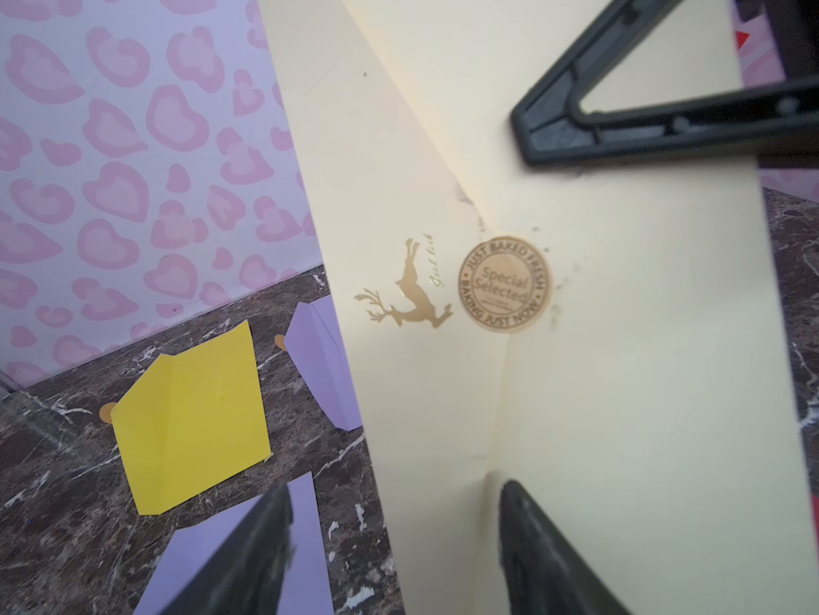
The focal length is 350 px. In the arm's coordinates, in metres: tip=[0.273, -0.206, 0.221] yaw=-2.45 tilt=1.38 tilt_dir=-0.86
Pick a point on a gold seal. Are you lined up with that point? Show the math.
Gold seal: pixel (505, 283)
Where the gripper would land if lowered straight down: (398, 520)
Error right in the picture ~ 0.037 m
Error up in the picture ~ 0.034 m
Picture right, in the arm's axes = (cos(yaw), sin(yaw)) = (cos(-2.45), sin(-2.45)) = (-0.770, -0.638)
Picture up, in the arm's axes = (-sin(yaw), cos(yaw)) = (0.638, -0.770)
Move = error right * picture right + error up * picture up = 0.037 * (-0.770, -0.638) + 0.034 * (0.638, -0.770) = (-0.007, -0.050) m
Goal = tip + move = (0.273, -0.206) + (-0.007, -0.050) = (0.266, -0.256) m
Length of the move = sqrt((-0.007)**2 + (-0.050)**2) = 0.050 m
Lined up (within 0.02 m)? 0.050 >= 0.02, so no
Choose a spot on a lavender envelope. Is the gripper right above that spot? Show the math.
Lavender envelope: pixel (193, 544)
Where the gripper would land if lowered straight down: (398, 520)
Error right in the picture ~ -0.208 m
Error up in the picture ~ 0.078 m (measured parallel to the ground, though from here the point appears below the landing spot)
Picture right, in the arm's axes = (cos(yaw), sin(yaw)) = (cos(-2.45), sin(-2.45)) = (-0.770, -0.638)
Picture up, in the arm's axes = (-sin(yaw), cos(yaw)) = (0.638, -0.770)
Move = error right * picture right + error up * picture up = -0.208 * (-0.770, -0.638) + 0.078 * (0.638, -0.770) = (0.210, 0.073) m
Goal = tip + move = (0.273, -0.206) + (0.210, 0.073) = (0.483, -0.133) m
Length of the move = sqrt(0.210**2 + 0.073**2) = 0.222 m
Lined up (within 0.02 m)? 0.222 >= 0.02, so no
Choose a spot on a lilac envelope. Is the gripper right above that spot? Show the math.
Lilac envelope: pixel (315, 344)
Where the gripper would land if lowered straight down: (398, 520)
Error right in the picture ~ -0.126 m
Error up in the picture ~ 0.276 m
Picture right, in the arm's axes = (cos(yaw), sin(yaw)) = (cos(-2.45), sin(-2.45)) = (-0.770, -0.638)
Picture up, in the arm's axes = (-sin(yaw), cos(yaw)) = (0.638, -0.770)
Move = error right * picture right + error up * picture up = -0.126 * (-0.770, -0.638) + 0.276 * (0.638, -0.770) = (0.273, -0.132) m
Goal = tip + move = (0.273, -0.206) + (0.273, -0.132) = (0.546, -0.338) m
Length of the move = sqrt(0.273**2 + (-0.132)**2) = 0.303 m
Lined up (within 0.02 m)? 0.303 >= 0.02, so no
